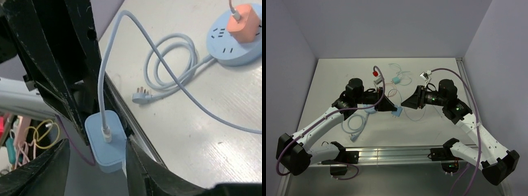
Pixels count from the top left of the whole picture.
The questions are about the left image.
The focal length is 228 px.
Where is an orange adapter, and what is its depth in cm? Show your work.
Position in the image: (243, 23)
Opposite edges: (230, 16), (258, 29)
Span in pixels = sqrt((258 - 230)^2 + (29 - 16)^2) = 31 px
Actual span ≈ 4.9 cm
Depth = focal length * actual span / span in pixels = 228 * 4.9 / 31 = 36.0 cm
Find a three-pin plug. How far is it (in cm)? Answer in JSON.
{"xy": [141, 97], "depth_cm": 52.8}
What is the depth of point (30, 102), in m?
0.51
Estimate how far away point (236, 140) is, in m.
0.36
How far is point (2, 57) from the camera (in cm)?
30.4
